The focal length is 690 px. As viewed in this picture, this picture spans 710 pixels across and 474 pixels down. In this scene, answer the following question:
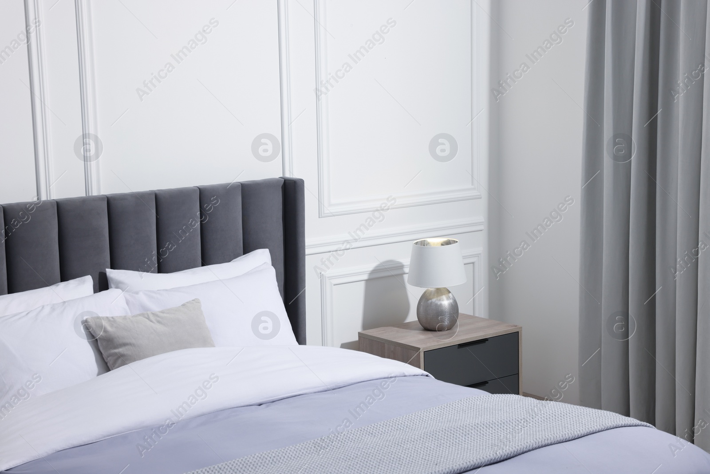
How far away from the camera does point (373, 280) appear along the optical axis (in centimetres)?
358

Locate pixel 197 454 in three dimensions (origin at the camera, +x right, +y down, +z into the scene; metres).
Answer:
(-0.40, 0.56, 1.77)

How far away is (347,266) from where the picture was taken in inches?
137

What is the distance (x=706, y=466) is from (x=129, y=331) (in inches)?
70.3

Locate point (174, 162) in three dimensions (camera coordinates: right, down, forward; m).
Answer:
(-0.77, -0.31, 2.94)

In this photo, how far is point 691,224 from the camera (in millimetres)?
2955

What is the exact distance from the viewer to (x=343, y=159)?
135 inches

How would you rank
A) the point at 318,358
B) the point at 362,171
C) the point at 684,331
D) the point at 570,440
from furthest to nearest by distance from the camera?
the point at 362,171
the point at 684,331
the point at 318,358
the point at 570,440

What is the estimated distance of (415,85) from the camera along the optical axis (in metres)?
3.64

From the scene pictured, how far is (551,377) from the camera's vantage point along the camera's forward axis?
151 inches

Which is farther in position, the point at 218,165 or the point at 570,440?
the point at 218,165

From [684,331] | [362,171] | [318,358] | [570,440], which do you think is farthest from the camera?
[362,171]

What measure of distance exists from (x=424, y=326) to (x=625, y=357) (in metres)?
0.95

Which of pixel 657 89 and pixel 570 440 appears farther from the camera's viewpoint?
pixel 657 89

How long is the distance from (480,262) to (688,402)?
4.40ft

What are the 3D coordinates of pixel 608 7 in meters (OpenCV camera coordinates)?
(1.15, -1.04, 3.15)

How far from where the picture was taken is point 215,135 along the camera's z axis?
9.97ft

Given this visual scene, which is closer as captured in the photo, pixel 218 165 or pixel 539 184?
pixel 218 165

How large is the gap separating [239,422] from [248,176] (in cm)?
143

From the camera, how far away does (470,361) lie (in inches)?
129

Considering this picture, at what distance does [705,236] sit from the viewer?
2895mm

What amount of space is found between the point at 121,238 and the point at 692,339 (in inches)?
94.7

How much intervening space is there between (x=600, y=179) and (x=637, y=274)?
507 mm
